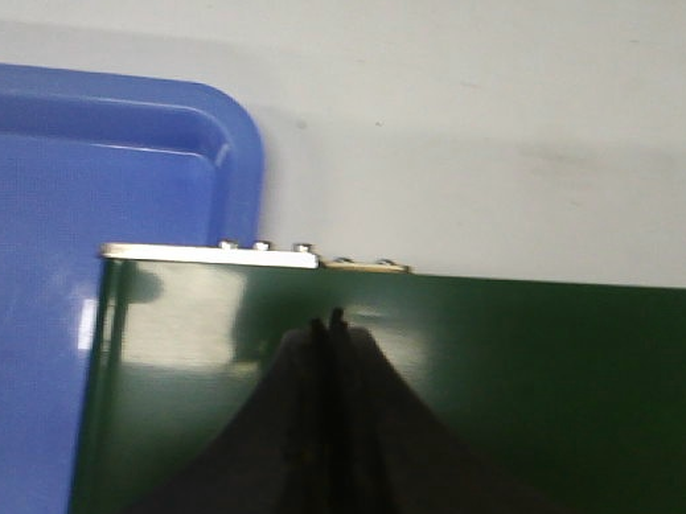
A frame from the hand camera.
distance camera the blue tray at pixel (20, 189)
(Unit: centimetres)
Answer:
The camera is separated from the blue tray at pixel (20, 189) by 28.2 cm.
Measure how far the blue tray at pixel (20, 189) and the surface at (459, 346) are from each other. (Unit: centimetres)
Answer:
The surface at (459, 346) lies at a distance from the blue tray at pixel (20, 189) of about 19.9 cm.
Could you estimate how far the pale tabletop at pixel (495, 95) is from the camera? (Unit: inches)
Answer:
The pale tabletop at pixel (495, 95) has a depth from the camera of 11.7 in.
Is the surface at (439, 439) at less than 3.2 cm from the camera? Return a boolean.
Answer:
false
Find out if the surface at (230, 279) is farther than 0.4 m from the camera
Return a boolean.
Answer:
false
